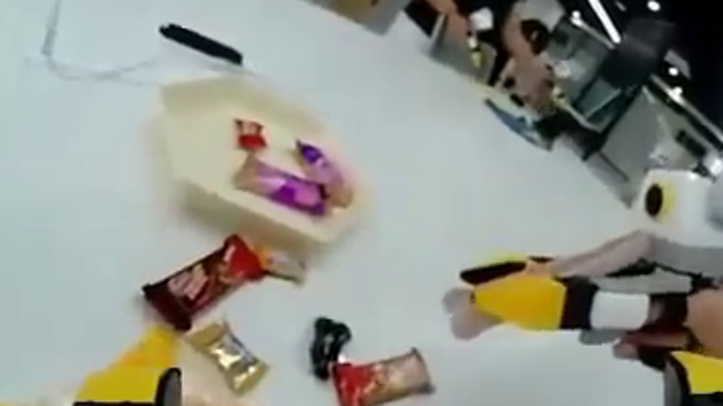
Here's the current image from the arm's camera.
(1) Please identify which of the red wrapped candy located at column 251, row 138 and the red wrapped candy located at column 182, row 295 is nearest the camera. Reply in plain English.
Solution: Should be the red wrapped candy located at column 182, row 295.
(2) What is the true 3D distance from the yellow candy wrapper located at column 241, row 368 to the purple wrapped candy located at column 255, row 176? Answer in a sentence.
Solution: It's about 17 cm.
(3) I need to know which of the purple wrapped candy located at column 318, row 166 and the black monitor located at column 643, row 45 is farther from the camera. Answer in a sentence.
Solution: The black monitor, it's more distant.
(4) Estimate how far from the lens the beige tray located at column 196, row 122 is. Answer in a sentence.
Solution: The beige tray located at column 196, row 122 sits about 35 cm away.
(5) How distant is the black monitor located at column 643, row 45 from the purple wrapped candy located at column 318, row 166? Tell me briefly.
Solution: About 201 cm.
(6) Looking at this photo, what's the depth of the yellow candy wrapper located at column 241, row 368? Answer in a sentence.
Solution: The camera is 20 cm from the yellow candy wrapper located at column 241, row 368.
